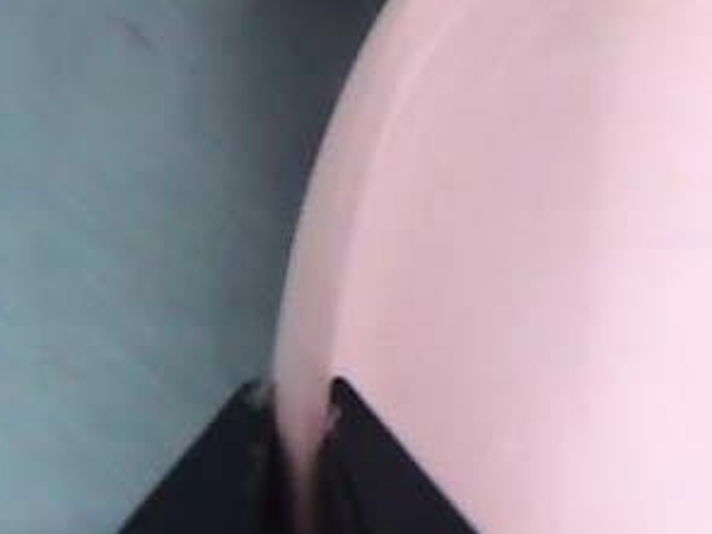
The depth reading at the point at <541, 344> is 164mm.
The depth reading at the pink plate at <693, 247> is 180mm.
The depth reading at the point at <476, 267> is 156mm.
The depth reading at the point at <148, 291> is 321mm.
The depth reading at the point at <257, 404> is 116mm.
